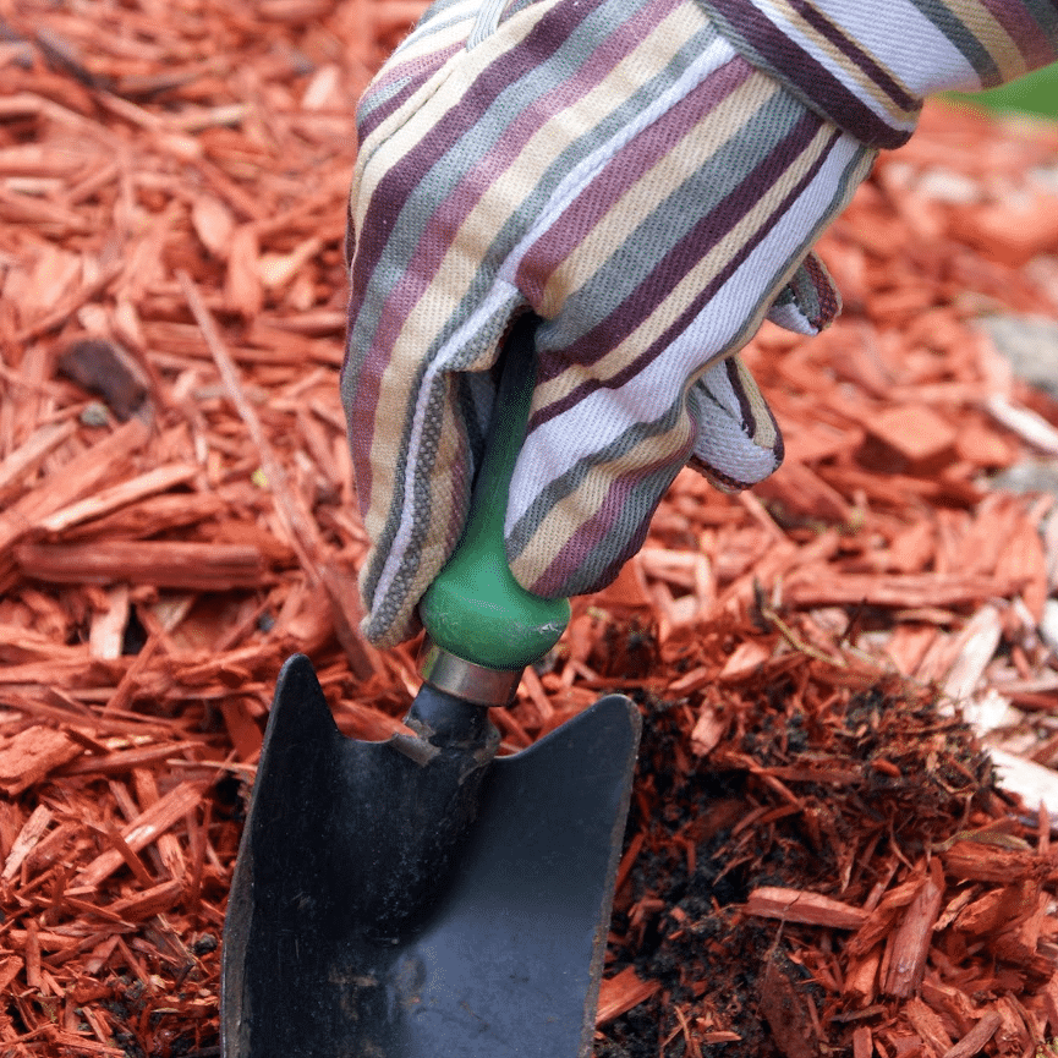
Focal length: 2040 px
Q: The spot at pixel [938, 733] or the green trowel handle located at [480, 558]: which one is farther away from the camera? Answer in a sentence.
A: Seen from the camera, of the spot at pixel [938, 733] and the green trowel handle located at [480, 558] the further one is the spot at pixel [938, 733].
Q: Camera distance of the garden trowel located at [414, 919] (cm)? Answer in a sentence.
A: The garden trowel located at [414, 919] sits 46.8 cm from the camera.
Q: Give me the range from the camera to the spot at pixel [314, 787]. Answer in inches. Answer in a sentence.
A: Measured from the camera, the spot at pixel [314, 787] is 17.4 in away.
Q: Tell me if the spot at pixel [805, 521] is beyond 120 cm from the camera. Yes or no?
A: no
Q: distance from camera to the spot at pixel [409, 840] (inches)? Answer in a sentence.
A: Seen from the camera, the spot at pixel [409, 840] lies at a depth of 18.0 in.
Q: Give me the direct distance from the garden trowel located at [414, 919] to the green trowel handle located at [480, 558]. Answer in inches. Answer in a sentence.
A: A straight line from the garden trowel located at [414, 919] to the green trowel handle located at [480, 558] would be 3.9 in long.
